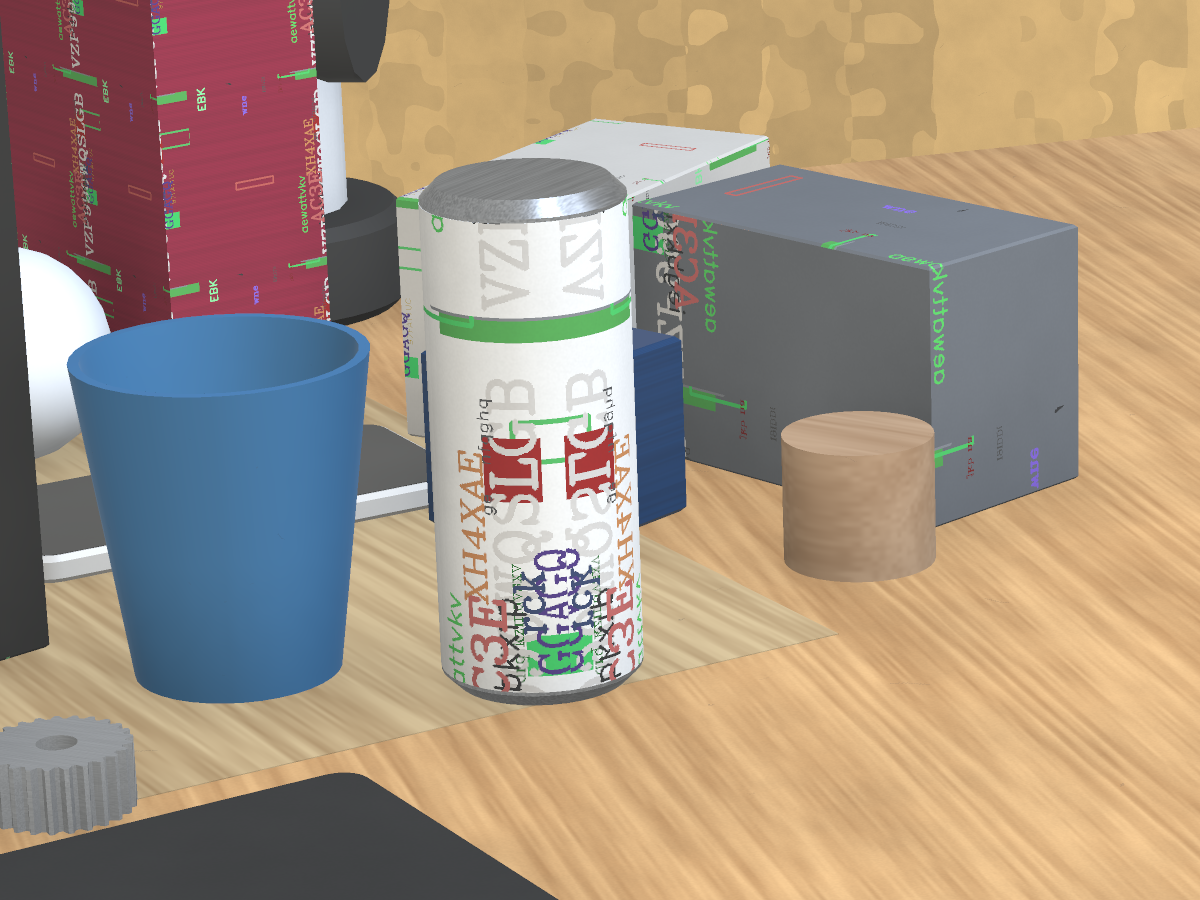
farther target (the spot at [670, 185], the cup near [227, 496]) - the spot at [670, 185]
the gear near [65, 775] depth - 1032 mm
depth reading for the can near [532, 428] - 1083 mm
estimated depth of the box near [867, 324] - 1236 mm
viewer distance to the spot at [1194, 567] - 1195 mm
